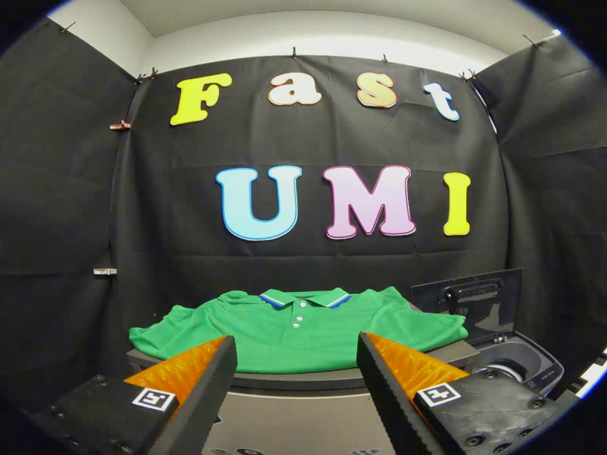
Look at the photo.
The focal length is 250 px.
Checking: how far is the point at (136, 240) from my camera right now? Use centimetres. 88.2 cm
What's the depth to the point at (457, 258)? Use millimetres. 925 mm
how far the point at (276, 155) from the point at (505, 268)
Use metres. 1.228 m
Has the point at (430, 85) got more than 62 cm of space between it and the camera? yes
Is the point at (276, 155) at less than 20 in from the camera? no
